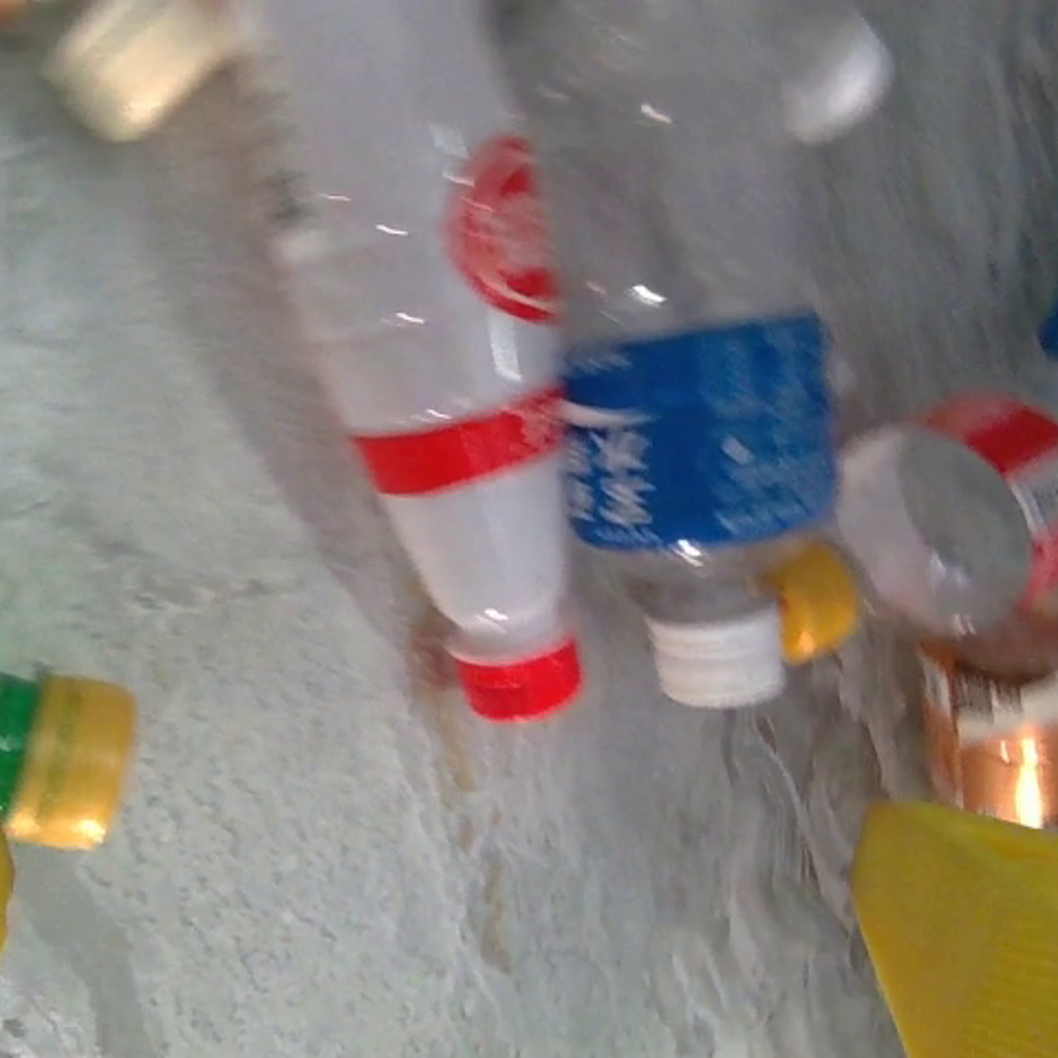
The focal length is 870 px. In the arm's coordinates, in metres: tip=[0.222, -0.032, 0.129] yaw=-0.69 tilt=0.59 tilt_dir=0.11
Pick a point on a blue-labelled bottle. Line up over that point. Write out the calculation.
Blue-labelled bottle: pixel (704, 441)
Going straight down, the gripper lands at: (212, 667)
Offset right in the image ≈ 0.089 m
Offset up in the image ≈ 0.050 m
Image right, in the arm's axes = (cos(yaw), sin(yaw)) = (cos(-0.69), sin(-0.69)) = (0.771, -0.637)
Image up, in the arm's axes = (-sin(yaw), cos(yaw)) = (0.637, 0.771)
Move = offset right × image right + offset up × image up = 0.089 × (0.771, -0.637) + 0.050 × (0.637, 0.771) = (0.100, -0.018) m
Target = tip + move = (0.222, -0.032) + (0.100, -0.018) = (0.322, -0.050) m
Distance to move = √(0.100² + (-0.018)²) = 0.102 m
Lined up before the move (within 0.02 m)? 0.102 ≥ 0.02, so no
